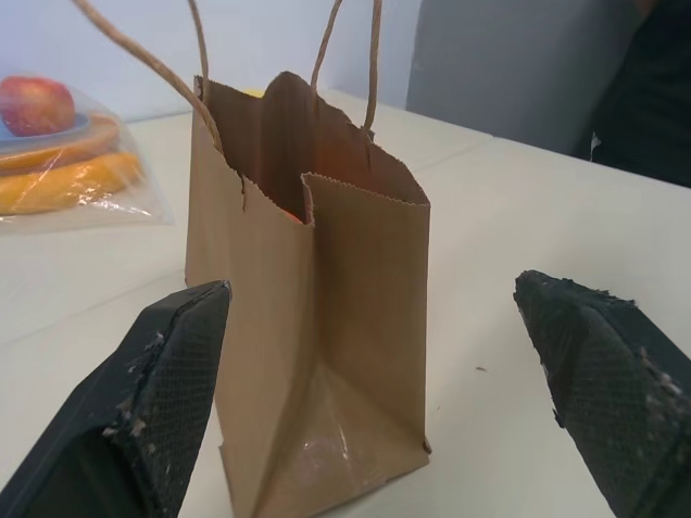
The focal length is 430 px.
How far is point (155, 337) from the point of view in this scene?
0.070 metres

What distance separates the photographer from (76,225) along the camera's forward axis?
1.268ft

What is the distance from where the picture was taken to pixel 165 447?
6.6 cm

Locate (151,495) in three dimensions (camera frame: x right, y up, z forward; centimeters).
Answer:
(-2.9, -3.5, 6.3)

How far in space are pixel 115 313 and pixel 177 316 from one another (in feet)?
0.883

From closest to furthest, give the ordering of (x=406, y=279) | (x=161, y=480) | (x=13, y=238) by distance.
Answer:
(x=161, y=480), (x=406, y=279), (x=13, y=238)

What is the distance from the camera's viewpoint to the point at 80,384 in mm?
63

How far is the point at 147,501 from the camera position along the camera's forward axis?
0.207ft

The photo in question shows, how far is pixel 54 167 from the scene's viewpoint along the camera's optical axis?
419 millimetres

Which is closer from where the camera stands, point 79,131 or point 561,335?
point 561,335

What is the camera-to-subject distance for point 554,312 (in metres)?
0.085

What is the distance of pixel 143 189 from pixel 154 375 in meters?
0.435

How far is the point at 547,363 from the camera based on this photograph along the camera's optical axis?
3.49 inches

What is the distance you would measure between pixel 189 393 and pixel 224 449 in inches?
6.41

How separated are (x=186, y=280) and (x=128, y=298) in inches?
1.87

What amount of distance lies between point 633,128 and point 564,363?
0.993 m

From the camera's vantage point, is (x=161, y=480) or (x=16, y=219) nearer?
(x=161, y=480)

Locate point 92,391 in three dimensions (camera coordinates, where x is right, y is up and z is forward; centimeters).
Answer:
(-3.6, -1.9, 6.1)

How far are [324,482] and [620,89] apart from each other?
3.245 feet

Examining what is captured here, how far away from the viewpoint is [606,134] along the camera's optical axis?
2.943ft

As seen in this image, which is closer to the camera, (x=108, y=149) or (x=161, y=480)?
(x=161, y=480)

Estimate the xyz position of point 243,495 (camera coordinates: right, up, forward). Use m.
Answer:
(-0.046, -0.108, 0.194)

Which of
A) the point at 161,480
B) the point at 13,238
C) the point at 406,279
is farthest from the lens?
the point at 13,238
